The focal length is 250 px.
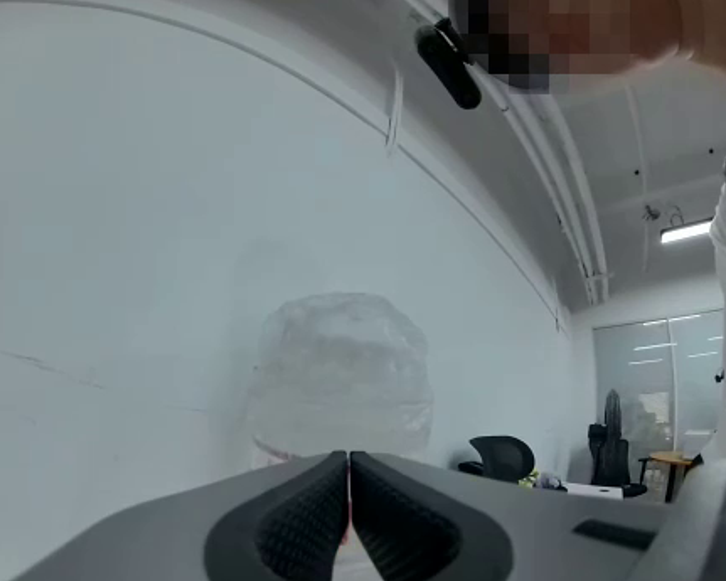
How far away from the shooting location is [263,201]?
19.84 inches

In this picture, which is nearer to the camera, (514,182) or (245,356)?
(245,356)

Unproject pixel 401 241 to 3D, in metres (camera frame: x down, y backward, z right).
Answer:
(-0.149, -0.774, 0.117)

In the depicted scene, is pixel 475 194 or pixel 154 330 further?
pixel 475 194

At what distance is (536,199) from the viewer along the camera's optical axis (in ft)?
7.531

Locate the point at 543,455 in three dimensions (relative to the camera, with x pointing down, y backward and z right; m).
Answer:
(1.221, -1.502, 1.438)

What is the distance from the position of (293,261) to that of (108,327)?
0.354 metres

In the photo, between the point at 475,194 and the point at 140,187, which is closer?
the point at 140,187

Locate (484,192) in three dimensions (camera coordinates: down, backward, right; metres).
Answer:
(-0.598, -1.448, 0.725)

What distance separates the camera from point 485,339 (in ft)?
3.415

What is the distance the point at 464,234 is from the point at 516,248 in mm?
829

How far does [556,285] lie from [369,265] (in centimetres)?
298.5

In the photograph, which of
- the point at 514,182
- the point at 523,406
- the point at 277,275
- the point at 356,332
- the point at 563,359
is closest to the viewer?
the point at 356,332

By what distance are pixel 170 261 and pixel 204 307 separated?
97mm

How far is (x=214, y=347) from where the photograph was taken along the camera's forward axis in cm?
37.1

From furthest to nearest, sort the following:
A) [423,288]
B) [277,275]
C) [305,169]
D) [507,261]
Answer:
[507,261] > [423,288] > [305,169] > [277,275]

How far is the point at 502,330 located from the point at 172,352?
4.376 ft

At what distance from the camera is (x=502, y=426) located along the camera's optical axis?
1036 millimetres

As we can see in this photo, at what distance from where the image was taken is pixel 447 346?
2.681 feet

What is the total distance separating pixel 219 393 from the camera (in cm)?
35.4

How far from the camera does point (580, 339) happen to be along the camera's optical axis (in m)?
3.059

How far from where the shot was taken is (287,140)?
585 millimetres

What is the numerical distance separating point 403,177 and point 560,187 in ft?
4.816
